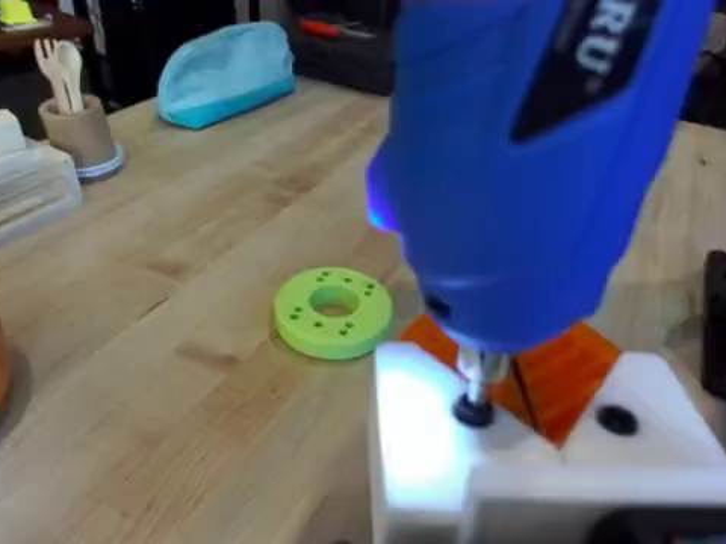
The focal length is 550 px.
Operator: Let me know the depth of the lime-green disc.
Robot: 43.1 cm
Operator: What width must the gripper clear to close on the lime-green disc?
Robot: 8.7 cm
